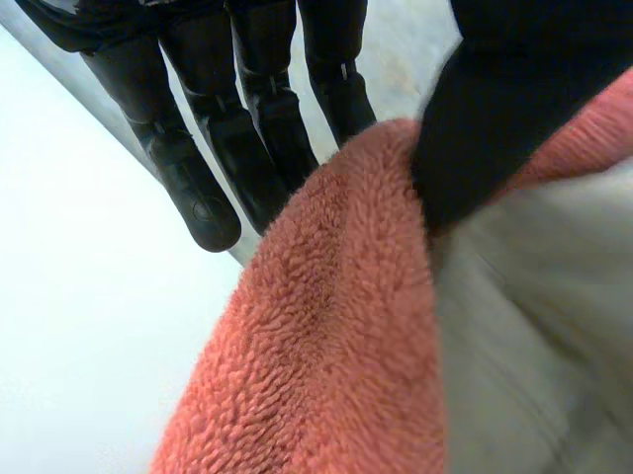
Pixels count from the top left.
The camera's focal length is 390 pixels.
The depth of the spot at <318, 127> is 50.1 centimeters.
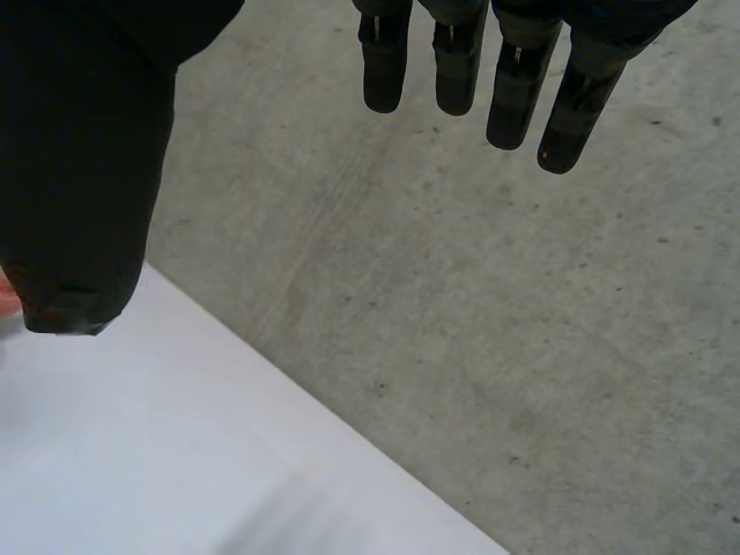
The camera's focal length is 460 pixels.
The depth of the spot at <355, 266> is 67.1 centimeters.
